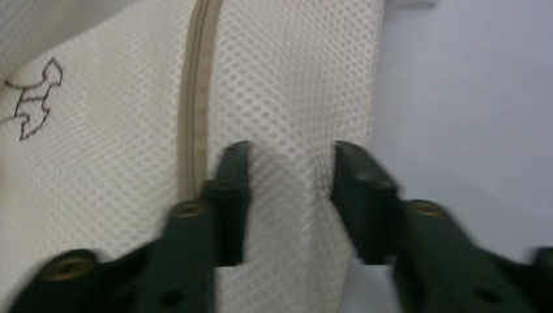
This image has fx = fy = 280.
point [238, 124] depth (from camera) (centimetres) = 12.4
point [189, 180] observed depth (centimetres) = 12.5
camera depth of point [501, 221] (centimetres) = 11.7
point [427, 168] or point [493, 287] farther away = point [427, 168]
farther item, point [338, 256] vs point [20, 37] = point [20, 37]
